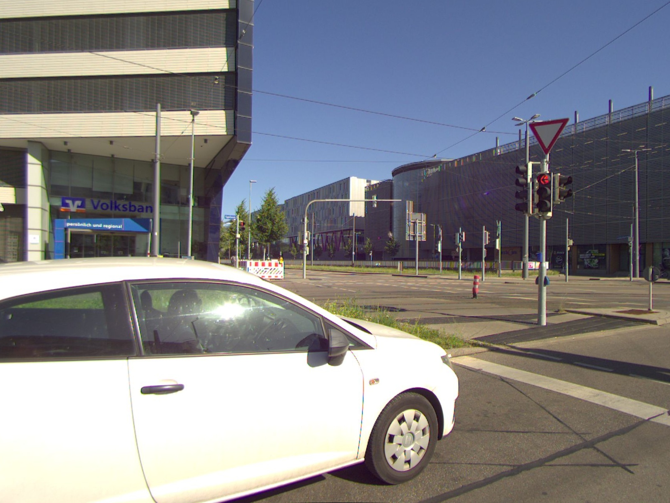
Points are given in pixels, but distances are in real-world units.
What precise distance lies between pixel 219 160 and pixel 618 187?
189ft

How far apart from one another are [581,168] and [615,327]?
66614 millimetres

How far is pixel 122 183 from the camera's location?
31527mm

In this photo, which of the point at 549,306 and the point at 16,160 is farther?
the point at 16,160

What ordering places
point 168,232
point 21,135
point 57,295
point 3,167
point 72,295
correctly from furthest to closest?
point 168,232
point 3,167
point 21,135
point 72,295
point 57,295

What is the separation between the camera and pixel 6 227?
2972 cm

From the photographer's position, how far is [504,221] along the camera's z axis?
255 feet

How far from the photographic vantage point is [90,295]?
2.06 m

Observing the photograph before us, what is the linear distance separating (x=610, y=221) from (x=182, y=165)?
60.1m

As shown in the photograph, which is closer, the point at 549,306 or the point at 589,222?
the point at 549,306

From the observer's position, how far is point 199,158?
31843 mm

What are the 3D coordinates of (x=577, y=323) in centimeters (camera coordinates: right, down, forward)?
(522, 149, 876)

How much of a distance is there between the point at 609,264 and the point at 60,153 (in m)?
69.2

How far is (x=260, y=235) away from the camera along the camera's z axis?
117ft

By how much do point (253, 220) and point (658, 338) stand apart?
104ft

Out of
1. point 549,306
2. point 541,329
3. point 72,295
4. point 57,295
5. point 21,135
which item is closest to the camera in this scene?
point 57,295

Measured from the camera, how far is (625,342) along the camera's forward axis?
6998mm

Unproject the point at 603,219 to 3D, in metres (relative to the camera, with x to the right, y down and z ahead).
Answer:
(40.49, -4.63, 61.40)

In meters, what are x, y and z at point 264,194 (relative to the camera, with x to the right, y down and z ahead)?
(-6.21, -4.83, 36.52)

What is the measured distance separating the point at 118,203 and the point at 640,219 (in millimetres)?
64336

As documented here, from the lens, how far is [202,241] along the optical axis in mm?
33863

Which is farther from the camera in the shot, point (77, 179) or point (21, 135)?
point (77, 179)

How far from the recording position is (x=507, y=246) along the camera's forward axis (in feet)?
255
